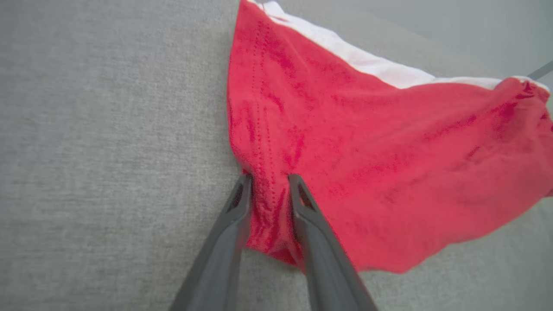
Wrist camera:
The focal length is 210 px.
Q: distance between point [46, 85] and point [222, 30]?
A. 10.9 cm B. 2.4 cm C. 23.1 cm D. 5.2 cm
A. 10.9 cm
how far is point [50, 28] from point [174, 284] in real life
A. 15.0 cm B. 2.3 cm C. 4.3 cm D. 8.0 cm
A. 15.0 cm
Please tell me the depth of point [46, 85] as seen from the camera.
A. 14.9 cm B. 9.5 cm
B. 9.5 cm
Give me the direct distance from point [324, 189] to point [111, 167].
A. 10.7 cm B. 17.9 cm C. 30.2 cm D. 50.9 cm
A. 10.7 cm
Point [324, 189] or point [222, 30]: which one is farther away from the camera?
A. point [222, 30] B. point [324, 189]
A. point [222, 30]
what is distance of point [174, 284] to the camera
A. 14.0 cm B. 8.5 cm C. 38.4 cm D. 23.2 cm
B. 8.5 cm
